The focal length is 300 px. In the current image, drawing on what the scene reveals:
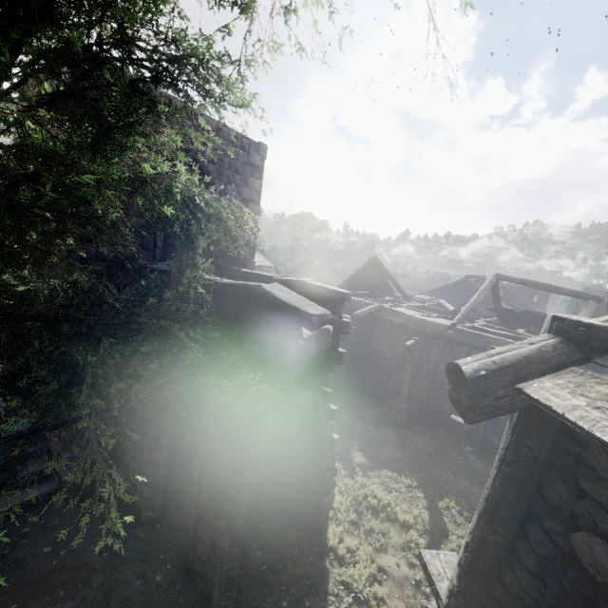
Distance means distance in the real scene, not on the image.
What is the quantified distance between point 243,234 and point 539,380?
5.60m

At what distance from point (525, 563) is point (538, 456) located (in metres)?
0.93

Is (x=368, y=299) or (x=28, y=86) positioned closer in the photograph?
(x=28, y=86)

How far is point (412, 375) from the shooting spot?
58.1 feet

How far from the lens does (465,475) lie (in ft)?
42.1

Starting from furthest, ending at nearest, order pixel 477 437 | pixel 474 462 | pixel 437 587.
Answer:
pixel 477 437
pixel 474 462
pixel 437 587

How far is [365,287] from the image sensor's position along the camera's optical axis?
25.9 meters

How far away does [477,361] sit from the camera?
103 inches

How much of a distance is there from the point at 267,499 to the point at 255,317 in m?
6.64

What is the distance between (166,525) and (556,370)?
951cm

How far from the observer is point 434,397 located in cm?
1658

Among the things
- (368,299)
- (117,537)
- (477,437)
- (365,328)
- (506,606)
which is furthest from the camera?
(368,299)

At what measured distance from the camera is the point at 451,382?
2.88 metres

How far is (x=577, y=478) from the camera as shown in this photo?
7.71 feet

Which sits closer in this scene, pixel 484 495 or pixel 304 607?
pixel 484 495

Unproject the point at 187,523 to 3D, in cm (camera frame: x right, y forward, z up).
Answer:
(-312, 816, -590)

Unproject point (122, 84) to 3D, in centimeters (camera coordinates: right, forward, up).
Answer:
(-116, 193, 140)

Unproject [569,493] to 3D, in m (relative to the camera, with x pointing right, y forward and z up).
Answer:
(2.09, 2.39, -1.49)

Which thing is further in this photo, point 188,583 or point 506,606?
point 188,583

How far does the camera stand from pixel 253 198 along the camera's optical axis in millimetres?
11125

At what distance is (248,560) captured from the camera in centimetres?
751

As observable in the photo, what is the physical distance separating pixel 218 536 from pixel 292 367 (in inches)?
160

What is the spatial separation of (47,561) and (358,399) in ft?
48.5
